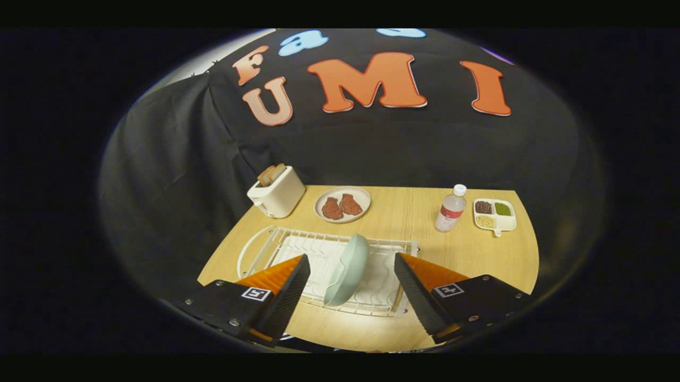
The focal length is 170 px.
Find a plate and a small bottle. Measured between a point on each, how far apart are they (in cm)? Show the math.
Plate: at (362, 198), depth ≈ 58.5 cm
Small bottle: at (454, 203), depth ≈ 33.1 cm
Difference across the image ≈ 18.3 cm
Depth difference = 58.5 - 33.1 = 25.4 cm
Total distance = √(difference across the image² + depth difference²) = √(18.3² + 25.4²) = 31.3 cm
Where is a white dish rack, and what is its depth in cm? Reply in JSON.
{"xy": [379, 298], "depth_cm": 32.5}
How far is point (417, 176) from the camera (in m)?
0.576
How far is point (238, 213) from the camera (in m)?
0.984
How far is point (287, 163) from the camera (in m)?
0.763
